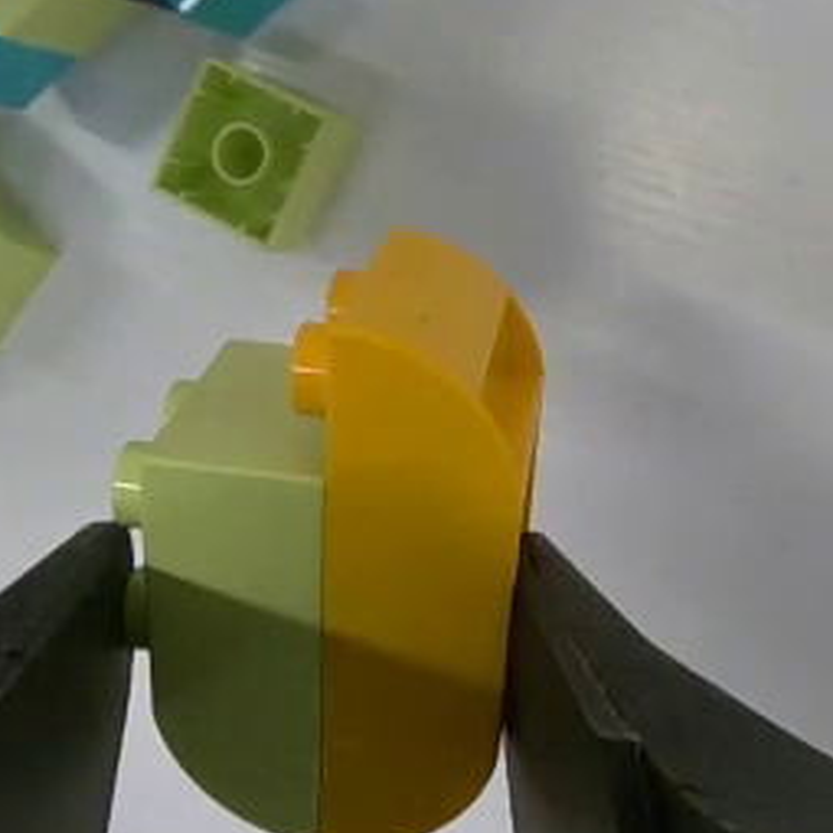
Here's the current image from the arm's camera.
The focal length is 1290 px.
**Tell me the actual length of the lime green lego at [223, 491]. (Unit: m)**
roughly 0.05 m

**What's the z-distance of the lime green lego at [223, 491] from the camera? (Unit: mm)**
roughly 126 mm

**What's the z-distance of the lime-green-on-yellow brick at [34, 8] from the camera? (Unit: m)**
roughly 0.26 m

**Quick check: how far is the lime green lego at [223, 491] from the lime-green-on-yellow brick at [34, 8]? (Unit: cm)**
roughly 17 cm

